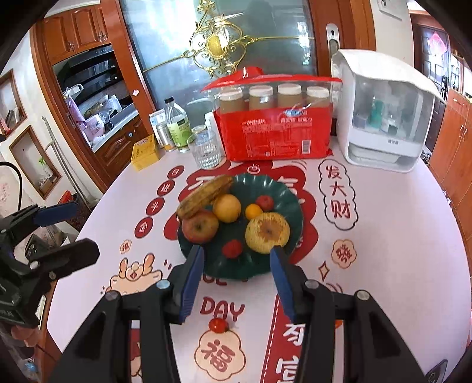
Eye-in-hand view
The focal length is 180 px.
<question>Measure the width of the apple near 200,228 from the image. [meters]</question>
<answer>roughly 0.067 meters</answer>
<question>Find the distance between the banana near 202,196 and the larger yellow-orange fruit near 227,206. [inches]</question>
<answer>roughly 2.1 inches</answer>
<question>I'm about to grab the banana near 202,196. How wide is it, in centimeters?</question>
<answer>roughly 3.3 centimeters</answer>
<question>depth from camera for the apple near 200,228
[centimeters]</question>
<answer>roughly 30.4 centimeters</answer>
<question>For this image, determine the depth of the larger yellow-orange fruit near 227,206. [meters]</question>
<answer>roughly 0.327 meters</answer>
